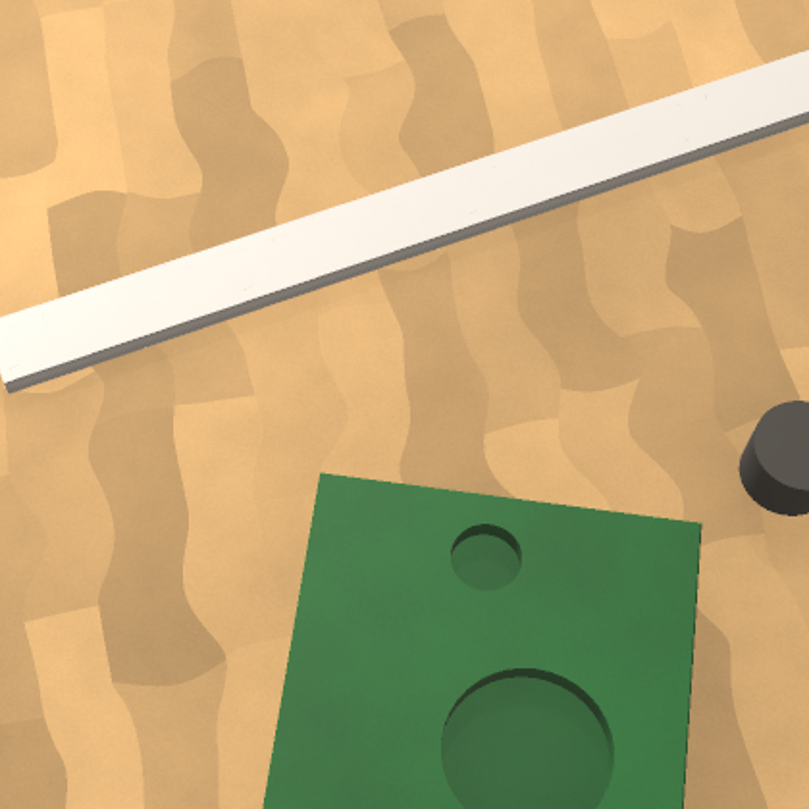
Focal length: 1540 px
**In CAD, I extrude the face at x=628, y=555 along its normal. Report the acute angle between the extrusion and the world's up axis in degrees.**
0 degrees.

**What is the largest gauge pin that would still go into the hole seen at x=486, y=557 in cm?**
2cm.

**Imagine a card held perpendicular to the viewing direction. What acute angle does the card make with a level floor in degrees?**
28 degrees.

